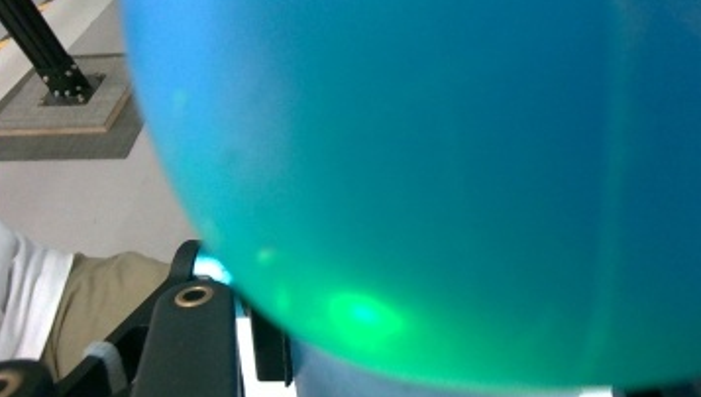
Depth comparison of the point at x=108, y=307 and the point at x=124, y=128: the farther is the point at x=124, y=128.
The photo places the point at x=118, y=71 at a depth of 2.10 m.
The point at x=0, y=168 sits 1.67 m from the camera.
The point at x=59, y=8 lies at roughly 2.82 m from the camera.
Taking depth into account, the point at x=124, y=128 and the point at x=16, y=67 are 0.94 m apart.
From where the picture was taken, the point at x=30, y=191 is about 1.57 m away.
From the viewpoint of this photo, the point at x=16, y=67 is 2.19 m away.
A string stretched from the point at x=118, y=71 to the point at x=0, y=168 would measure 0.69 m.
